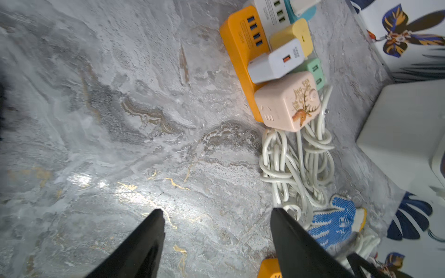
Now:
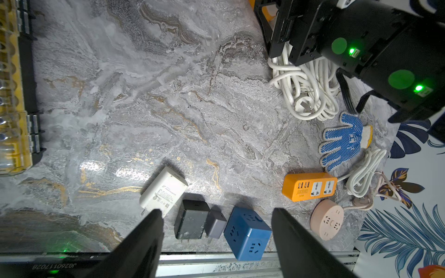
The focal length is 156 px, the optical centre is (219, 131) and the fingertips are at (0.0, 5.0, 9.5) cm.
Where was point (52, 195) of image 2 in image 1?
out of view
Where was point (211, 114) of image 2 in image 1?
[185, 200]
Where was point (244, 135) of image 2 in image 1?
[220, 220]
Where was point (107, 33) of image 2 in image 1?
[82, 126]
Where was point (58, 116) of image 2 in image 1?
[14, 206]
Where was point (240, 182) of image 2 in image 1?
[210, 268]
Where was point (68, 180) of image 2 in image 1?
[12, 270]
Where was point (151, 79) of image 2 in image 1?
[124, 168]
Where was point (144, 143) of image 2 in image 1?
[105, 231]
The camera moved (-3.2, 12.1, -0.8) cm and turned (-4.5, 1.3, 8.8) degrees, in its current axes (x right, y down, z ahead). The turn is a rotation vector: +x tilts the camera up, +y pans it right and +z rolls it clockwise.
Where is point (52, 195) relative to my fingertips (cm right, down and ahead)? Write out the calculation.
Same point in image 1: out of view, so can't triangulate
Depth by eye ~ 20.3 cm
Right of the camera ~ -21.7 cm
Down from the camera ~ 7.9 cm
Offset = (right, down, depth) - fingertips = (-21.7, 7.9, 20.3) - (0.0, 5.0, 9.5) = (-21.7, 2.9, 10.8) cm
Would the fingertips close on that exact spot? no
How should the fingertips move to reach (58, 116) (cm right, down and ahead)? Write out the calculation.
Same point in image 1: (14, 206)
Lens distortion: small
Corrected for the turn = (14, 206) rotated by (4.5, -1.3, -8.8) degrees = (26, 223)
Disparity in y = 223 - 116 = 107 px
Pixels from centre = 223 - 131 = 92 px
Depth = (focal length * move down - pixels from centre * move ahead) / disparity = (156 * 12.1 - 92 * (-0.8)) / 107 = (1887.6 - (-73.6)) / 107 = 1961.2 / 107 = 18.3 cm
Right of the camera ~ -18.9 cm
Down from the camera ~ -1.6 cm
Offset = (right, down, depth) - fingertips = (-18.9, -1.6, 18.3) - (0.0, 5.0, 9.5) = (-18.9, -6.6, 8.8) cm
Would the fingertips close on that exact spot? no
